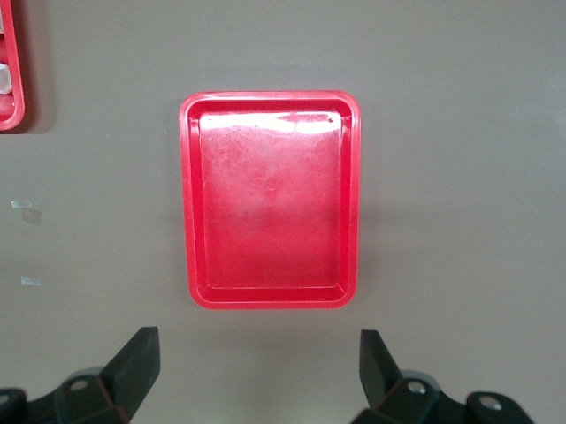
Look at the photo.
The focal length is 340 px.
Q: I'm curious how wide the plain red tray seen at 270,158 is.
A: Approximately 26.3 centimetres
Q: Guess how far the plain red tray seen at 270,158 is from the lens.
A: Approximately 53.4 centimetres
